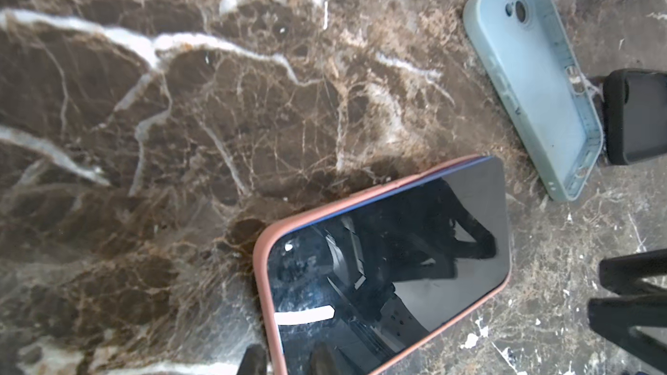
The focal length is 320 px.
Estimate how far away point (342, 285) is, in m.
0.134
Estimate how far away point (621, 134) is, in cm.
25.7
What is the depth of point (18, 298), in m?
0.098
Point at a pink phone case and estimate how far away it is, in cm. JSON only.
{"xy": [387, 273], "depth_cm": 14.5}
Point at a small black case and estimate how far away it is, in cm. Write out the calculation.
Pixel: (645, 117)
Edges: (641, 69), (647, 159)
Span in the image = √((647 - 641)² + (159 - 69)²) = 90 px
Physical span ≈ 7.5 cm
Distance = focal length · physical span / span in the image = 320 · 7.5 / 90 = 26.7 cm
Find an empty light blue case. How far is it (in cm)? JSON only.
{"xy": [528, 77], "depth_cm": 21.7}
